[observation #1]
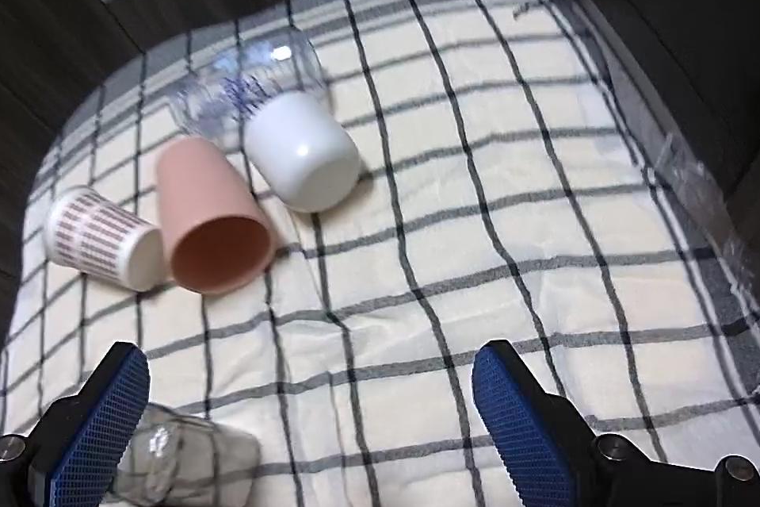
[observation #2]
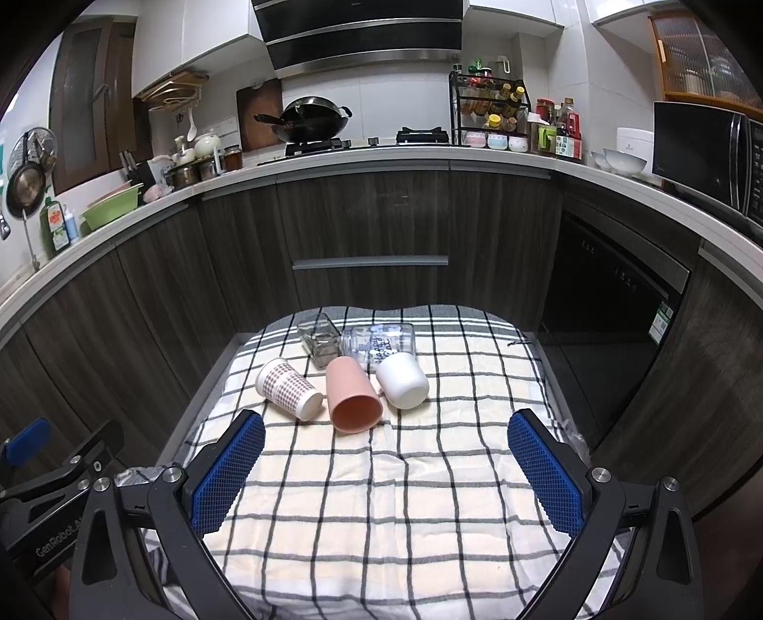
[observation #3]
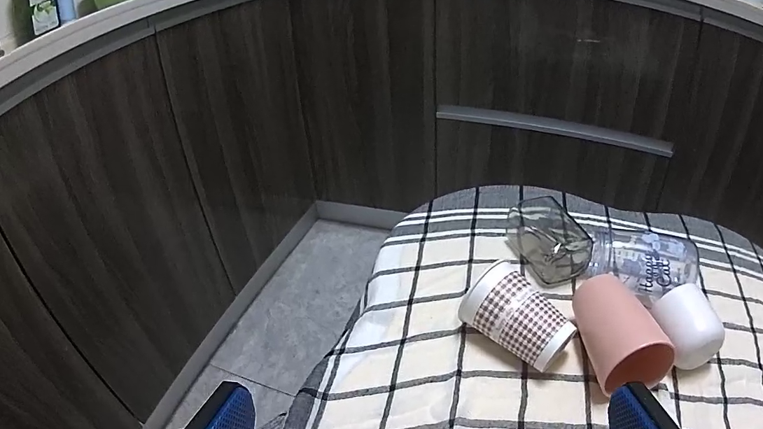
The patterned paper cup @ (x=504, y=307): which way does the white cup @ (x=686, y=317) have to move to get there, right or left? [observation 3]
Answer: left
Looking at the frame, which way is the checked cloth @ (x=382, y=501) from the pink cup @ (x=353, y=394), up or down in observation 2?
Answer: down
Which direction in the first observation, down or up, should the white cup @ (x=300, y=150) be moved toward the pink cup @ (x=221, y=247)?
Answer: down
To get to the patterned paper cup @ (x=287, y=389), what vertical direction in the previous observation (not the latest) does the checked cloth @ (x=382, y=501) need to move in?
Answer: up
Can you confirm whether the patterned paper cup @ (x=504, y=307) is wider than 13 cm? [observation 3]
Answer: no
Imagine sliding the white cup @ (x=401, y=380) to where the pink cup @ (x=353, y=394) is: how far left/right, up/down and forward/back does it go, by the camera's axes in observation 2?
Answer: left: 6.4 cm; down: 1.2 cm; back: 3.8 cm
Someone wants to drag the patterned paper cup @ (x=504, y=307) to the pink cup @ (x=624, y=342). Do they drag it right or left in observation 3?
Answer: right
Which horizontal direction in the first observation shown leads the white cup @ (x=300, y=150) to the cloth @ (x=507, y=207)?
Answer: right
